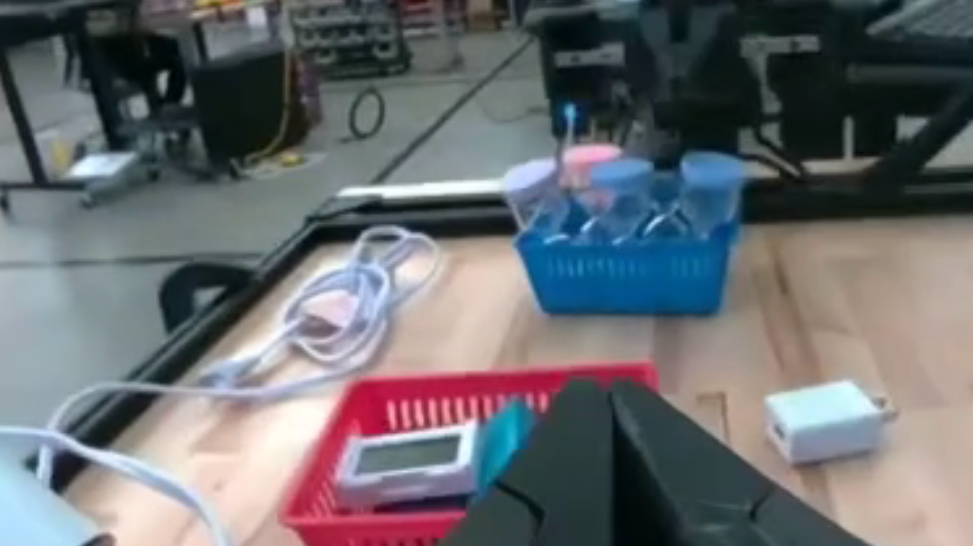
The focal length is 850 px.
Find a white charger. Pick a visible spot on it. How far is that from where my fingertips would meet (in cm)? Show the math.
Where the fingertips would meet: pixel (614, 412), depth: about 11.0 cm
White charger: pixel (827, 421), depth: about 41.3 cm
Forward = object depth - fingertip depth = 41.3 - 11.0 = 30.3 cm
Right of the fingertips: about 13.2 cm
Down from the fingertips: about 5.8 cm
Distance = sqrt(forward^2 + right^2 + down^2) = sqrt(30.3^2 + 13.2^2 + 5.8^2) = 33.6 cm
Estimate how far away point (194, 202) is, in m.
3.886
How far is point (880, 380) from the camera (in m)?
0.482
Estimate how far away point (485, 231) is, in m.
0.780
